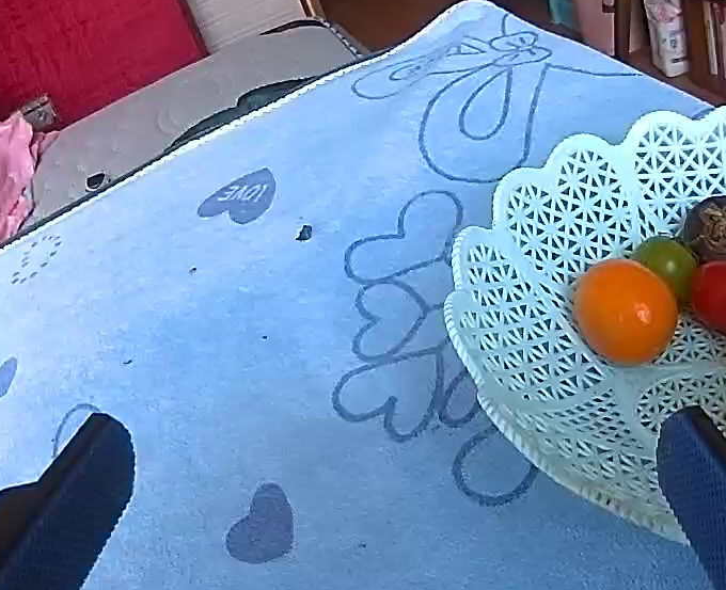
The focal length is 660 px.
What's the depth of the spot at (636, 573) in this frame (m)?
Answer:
about 0.184 meters
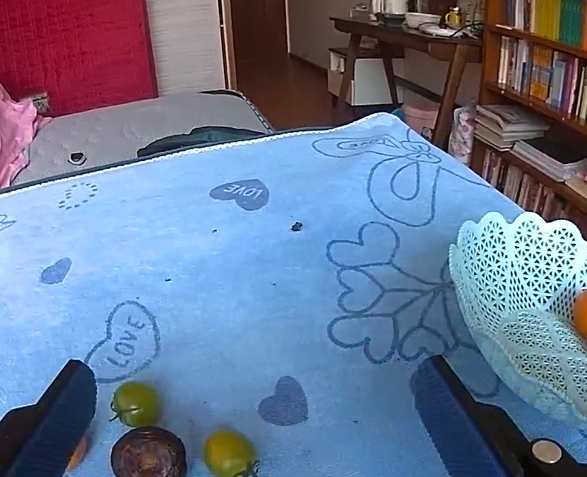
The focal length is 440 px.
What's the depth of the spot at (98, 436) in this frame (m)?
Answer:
about 0.226 meters
